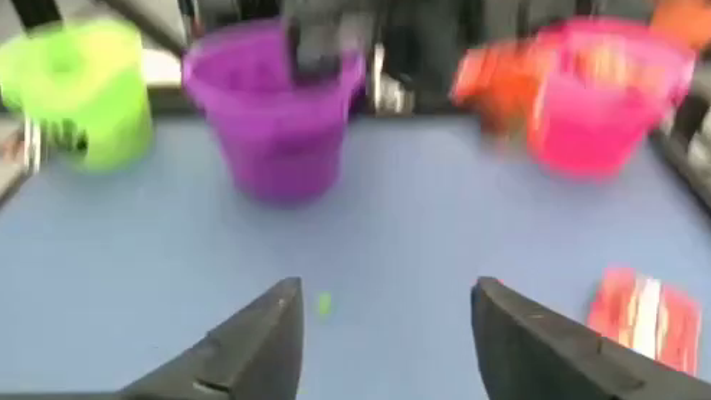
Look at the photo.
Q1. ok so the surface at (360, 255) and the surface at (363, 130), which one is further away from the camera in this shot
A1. the surface at (363, 130)

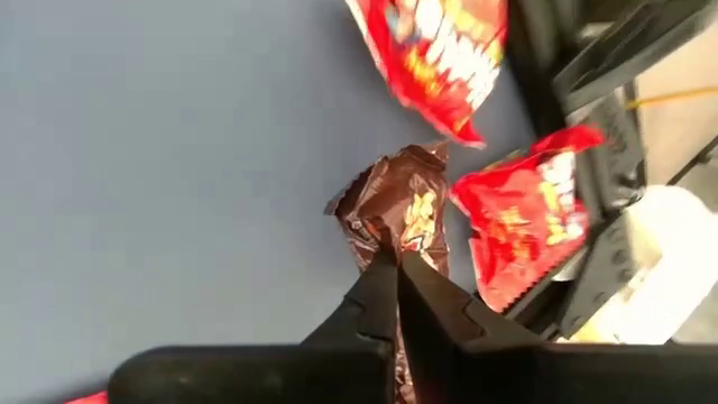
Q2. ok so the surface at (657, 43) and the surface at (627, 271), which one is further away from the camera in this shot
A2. the surface at (627, 271)

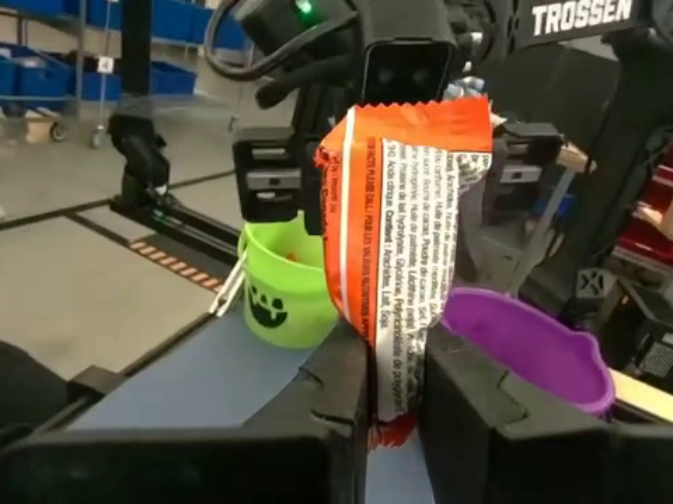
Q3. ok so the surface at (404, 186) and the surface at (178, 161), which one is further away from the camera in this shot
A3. the surface at (178, 161)

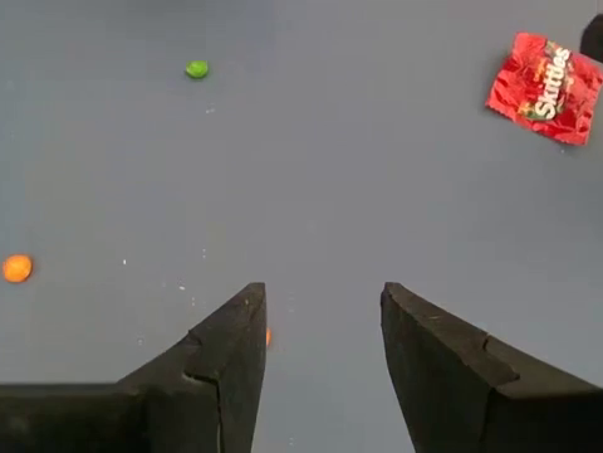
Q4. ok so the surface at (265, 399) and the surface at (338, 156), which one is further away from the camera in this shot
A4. the surface at (338, 156)

